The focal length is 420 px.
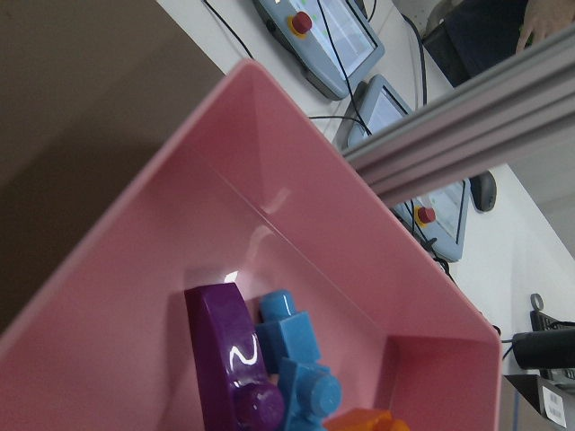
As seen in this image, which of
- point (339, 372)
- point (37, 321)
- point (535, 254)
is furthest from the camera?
point (535, 254)

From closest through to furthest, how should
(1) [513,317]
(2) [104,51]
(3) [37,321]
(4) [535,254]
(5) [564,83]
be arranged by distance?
(3) [37,321], (5) [564,83], (2) [104,51], (1) [513,317], (4) [535,254]

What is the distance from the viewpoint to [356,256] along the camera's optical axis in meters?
0.358

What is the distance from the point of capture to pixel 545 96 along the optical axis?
0.273m

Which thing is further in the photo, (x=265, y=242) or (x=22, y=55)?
(x=265, y=242)

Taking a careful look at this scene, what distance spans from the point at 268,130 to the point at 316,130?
0.035 meters

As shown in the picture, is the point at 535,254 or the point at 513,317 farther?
the point at 535,254

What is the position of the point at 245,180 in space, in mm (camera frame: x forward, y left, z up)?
(344, 35, 30)

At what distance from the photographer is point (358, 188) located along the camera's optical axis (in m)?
0.304

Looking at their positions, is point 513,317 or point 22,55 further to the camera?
point 513,317

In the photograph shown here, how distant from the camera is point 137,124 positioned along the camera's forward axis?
32.6cm

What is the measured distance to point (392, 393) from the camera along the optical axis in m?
0.412

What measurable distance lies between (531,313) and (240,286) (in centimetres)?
84.6

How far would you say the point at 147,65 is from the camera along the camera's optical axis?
34.9 centimetres

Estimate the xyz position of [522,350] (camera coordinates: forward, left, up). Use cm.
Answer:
(84.2, -47.4, -26.9)

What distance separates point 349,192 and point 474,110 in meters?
0.115

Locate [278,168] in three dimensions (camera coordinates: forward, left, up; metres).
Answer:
(0.319, 0.008, 0.038)

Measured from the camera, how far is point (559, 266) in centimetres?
114.0

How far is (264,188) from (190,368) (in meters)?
0.147

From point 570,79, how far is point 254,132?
0.209m

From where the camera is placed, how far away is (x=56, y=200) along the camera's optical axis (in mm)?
270

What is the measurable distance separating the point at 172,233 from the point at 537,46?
0.966 feet

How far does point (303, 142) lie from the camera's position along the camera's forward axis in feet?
0.962
